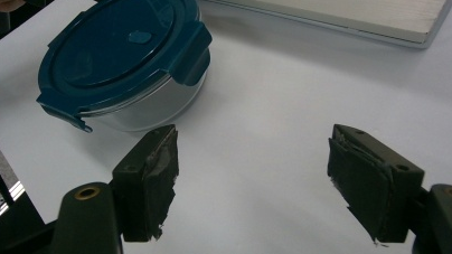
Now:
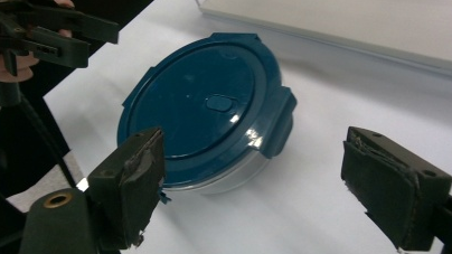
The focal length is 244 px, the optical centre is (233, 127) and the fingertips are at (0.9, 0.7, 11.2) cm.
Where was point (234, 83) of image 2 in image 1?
[155, 20]
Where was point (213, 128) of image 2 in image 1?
[132, 58]
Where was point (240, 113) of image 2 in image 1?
[158, 44]
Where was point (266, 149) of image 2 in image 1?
[177, 73]
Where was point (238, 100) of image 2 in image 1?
[157, 34]
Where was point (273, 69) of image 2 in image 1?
[191, 6]
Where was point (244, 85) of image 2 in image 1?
[164, 21]
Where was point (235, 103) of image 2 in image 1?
[154, 36]
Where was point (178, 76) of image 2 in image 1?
[106, 18]
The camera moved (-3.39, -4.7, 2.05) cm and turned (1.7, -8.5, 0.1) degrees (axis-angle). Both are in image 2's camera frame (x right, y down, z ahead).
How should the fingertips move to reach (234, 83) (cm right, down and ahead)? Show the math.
Match in image 1: (155, 20)
Lens distortion: small
Corrected for the turn = (155, 20) rotated by (-1.7, 8.5, -0.1) degrees = (194, 32)
Parallax in y = 32 - 83 = -51 px
Pixels from centre = 32 - 127 = -95 px
Depth = (focal length * move down - pixels from centre * move ahead) / parallax = (244 * (-4.7) - (-95) * 2.05) / (-51) = (-1146.8 - (-194.75)) / (-51) = -952.05 / (-51) = 18.7 cm
Right of the camera = (x - centre x) * depth / focal length = (234 - 233) * 18.7 / 244 = 0.1 cm
Down from the camera = (y - centre y) * depth / focal length = (83 - 127) * 18.7 / 244 = -3.4 cm
Offset = (right, down, depth) - fingertips = (0.1, -3.4, 18.7) - (0.9, 0.7, 11.2) = (-0.8, -4.1, 7.5) cm
Would closing now pinch that exact spot? no
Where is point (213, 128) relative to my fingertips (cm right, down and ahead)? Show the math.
Match in image 1: (132, 58)
Lens distortion: small
Corrected for the turn = (132, 58) rotated by (-1.7, 8.5, -0.1) degrees = (173, 69)
Parallax in y = 69 - 128 = -59 px
Pixels from centre = 69 - 127 = -58 px
Depth = (focal length * move down - pixels from centre * move ahead) / parallax = (244 * (-4.7) - (-58) * 2.05) / (-59) = (-1146.8 - (-118.9)) / (-59) = -1027.9 / (-59) = 17.4 cm
Right of the camera = (x - centre x) * depth / focal length = (213 - 233) * 17.4 / 244 = -1.4 cm
Down from the camera = (y - centre y) * depth / focal length = (128 - 127) * 17.4 / 244 = 0.1 cm
Offset = (right, down, depth) - fingertips = (-1.4, 0.1, 17.4) - (0.9, 0.7, 11.2) = (-2.3, -0.6, 6.2) cm
Would closing now pinch that exact spot? no
